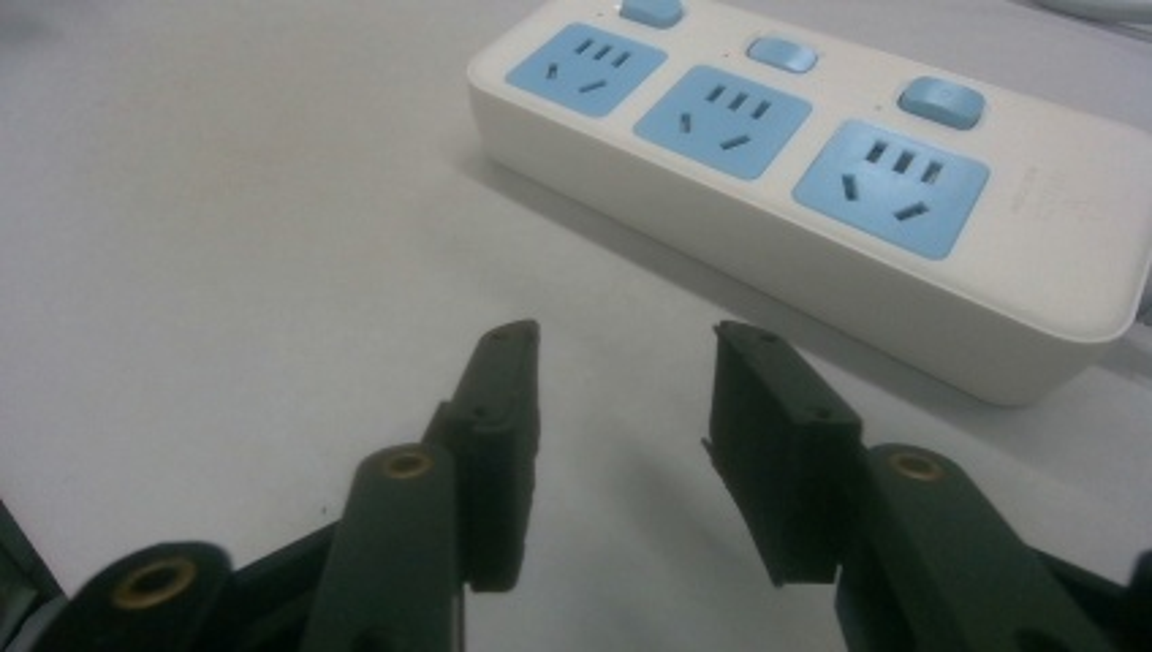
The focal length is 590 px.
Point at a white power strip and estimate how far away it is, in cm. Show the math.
Location: (922, 202)
Edge pixels: (472, 82), (1139, 288)
Size in the image = sqrt((1139 - 472)**2 + (288 - 82)**2) = 698 px
Actual size ~ 15.8 cm
Depth = focal length * actual size / size in the image = 590 * 15.8 / 698 = 13.4 cm
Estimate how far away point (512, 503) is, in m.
0.072
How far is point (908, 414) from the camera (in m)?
0.135
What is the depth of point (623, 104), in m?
0.153
